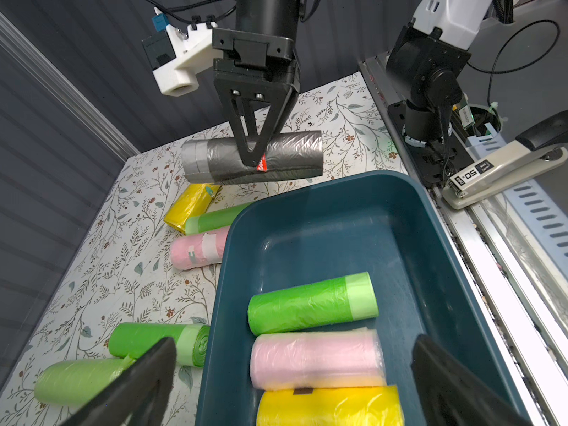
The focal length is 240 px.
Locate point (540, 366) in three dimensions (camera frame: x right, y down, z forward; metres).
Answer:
(0.230, 0.129, 0.206)

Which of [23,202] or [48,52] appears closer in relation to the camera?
[23,202]

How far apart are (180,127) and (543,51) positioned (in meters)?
0.826

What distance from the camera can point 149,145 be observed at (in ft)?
2.503

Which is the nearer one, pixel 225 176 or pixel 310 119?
pixel 225 176

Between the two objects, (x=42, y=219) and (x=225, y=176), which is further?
(x=42, y=219)

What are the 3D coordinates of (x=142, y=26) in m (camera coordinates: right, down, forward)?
(-0.315, -0.391, 0.544)

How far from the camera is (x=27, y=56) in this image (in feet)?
1.811

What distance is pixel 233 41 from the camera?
0.184 m

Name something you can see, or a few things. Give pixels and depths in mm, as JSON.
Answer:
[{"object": "loose yellow roll", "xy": [191, 204], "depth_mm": 442}, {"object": "loose green roll", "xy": [217, 219], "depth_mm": 399}, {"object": "loose pink roll", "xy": [195, 251], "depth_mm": 368}]

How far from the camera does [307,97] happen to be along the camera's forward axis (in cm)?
58.3

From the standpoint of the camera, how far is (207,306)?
1.176 ft

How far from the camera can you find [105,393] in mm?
69

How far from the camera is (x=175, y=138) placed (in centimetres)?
74.7

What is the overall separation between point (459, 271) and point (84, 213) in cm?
77.6

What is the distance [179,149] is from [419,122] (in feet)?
1.899

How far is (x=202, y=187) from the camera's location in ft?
1.505

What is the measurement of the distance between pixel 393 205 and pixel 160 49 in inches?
11.86
